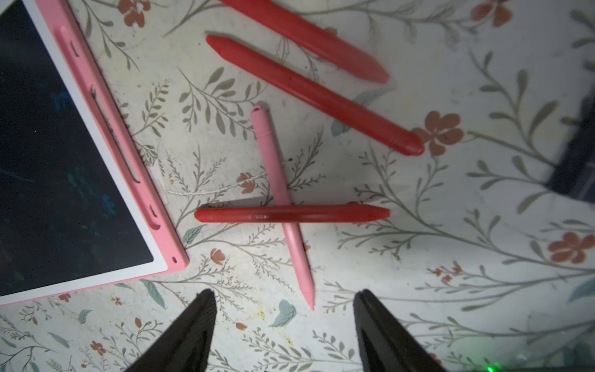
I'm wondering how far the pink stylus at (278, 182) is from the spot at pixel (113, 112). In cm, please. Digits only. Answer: 10.8
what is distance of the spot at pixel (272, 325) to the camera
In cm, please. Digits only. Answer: 15.0
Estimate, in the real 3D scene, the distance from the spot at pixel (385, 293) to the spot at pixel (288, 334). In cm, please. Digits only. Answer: 7.5
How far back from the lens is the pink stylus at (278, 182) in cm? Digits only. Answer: 11.6
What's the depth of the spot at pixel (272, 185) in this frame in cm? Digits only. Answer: 11.8
